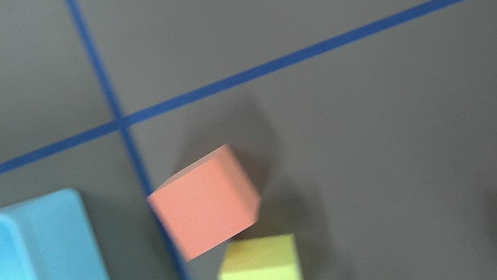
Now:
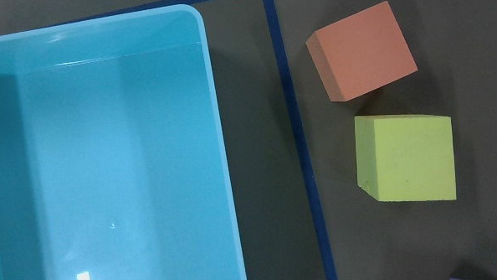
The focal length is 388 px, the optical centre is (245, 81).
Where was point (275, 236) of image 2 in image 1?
out of view
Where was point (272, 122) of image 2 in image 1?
[151, 259]
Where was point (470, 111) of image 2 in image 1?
[343, 225]
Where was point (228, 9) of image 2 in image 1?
[92, 155]
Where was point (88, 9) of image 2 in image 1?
out of view
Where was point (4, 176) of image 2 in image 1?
out of view
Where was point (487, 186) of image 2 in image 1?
out of view
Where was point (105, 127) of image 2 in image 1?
out of view
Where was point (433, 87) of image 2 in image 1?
[303, 206]
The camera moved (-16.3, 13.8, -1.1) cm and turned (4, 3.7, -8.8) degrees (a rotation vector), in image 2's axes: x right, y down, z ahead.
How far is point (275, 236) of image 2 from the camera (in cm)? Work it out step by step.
Same point in image 1: out of view, so can't triangulate
Depth: about 35.5 cm
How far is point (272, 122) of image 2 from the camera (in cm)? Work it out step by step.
Same point in image 1: (151, 259)
Lens distortion: small
Without the rotation = (151, 259) rotated by (-4, -3.7, 8.8) degrees = (90, 277)
Parallax in x = 90 - 272 = -182 px
Pixels from centre = 90 - 245 = -155 px
Depth = (focal length * move right - pixels from centre * move ahead) / parallax = (388 * (-16.3) - (-155) * (-1.1)) / (-182) = (-6324.4 - 170.5) / (-182) = -6494.9 / (-182) = 35.7 cm
